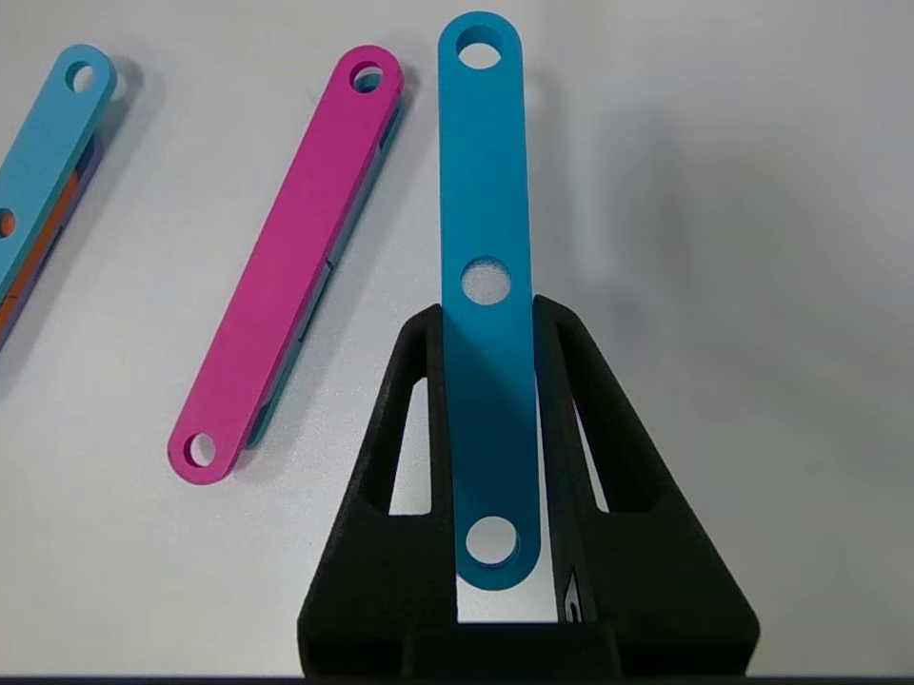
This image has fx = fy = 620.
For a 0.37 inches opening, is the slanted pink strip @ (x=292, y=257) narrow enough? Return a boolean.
False

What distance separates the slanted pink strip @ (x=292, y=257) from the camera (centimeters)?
Estimated at 16.9 centimeters.

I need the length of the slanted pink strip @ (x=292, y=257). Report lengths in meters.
I'd say 0.129 meters.

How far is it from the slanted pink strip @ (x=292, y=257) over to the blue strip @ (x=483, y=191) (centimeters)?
They're about 6.3 centimeters apart.

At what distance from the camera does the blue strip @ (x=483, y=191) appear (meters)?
0.130 meters, roughly.

